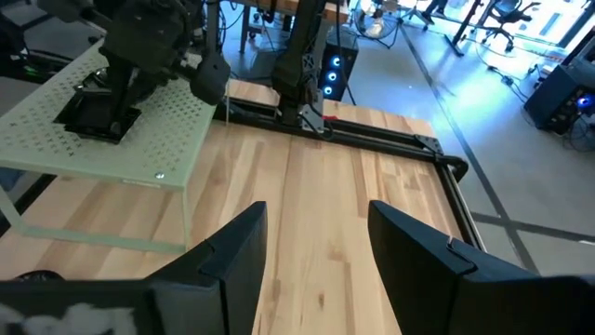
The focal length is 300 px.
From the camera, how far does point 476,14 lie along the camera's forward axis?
4.33m

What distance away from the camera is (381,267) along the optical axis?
0.309ft

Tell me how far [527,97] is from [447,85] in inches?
39.83

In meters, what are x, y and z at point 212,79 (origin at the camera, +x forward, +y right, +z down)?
(0.339, -0.093, -0.096)

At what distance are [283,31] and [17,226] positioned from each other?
290.0 centimetres

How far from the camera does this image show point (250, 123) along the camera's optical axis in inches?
26.77

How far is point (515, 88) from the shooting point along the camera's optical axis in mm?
3601

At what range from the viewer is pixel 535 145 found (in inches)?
105.88

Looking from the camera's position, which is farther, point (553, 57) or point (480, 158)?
point (553, 57)

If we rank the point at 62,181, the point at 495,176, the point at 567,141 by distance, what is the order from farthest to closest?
the point at 567,141, the point at 495,176, the point at 62,181

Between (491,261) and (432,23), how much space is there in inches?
213.95

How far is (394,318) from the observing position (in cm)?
43.2

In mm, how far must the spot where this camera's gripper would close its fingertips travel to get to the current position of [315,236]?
411

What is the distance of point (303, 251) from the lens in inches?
18.97

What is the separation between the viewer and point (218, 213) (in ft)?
1.65

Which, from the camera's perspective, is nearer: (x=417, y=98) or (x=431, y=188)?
(x=431, y=188)

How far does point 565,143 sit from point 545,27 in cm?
227.4

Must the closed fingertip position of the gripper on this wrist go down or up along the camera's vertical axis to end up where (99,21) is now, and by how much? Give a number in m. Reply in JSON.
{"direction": "up", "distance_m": 0.157}

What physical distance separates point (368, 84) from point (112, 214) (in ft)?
9.11

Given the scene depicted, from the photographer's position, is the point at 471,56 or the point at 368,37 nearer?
the point at 368,37

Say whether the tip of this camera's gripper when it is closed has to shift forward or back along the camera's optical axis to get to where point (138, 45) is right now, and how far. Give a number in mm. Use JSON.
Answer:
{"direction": "forward", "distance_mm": 159}

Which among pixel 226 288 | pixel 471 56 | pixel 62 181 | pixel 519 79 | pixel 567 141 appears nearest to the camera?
pixel 226 288

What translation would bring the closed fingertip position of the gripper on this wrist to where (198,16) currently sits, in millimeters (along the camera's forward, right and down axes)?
(231, -121, -188)

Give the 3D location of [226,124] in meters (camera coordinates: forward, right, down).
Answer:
(0.674, -0.154, -0.092)

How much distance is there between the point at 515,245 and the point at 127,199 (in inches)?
80.54

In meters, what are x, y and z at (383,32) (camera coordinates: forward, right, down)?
(3.892, 1.137, -1.724)

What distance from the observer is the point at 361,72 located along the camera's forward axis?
3.08 m
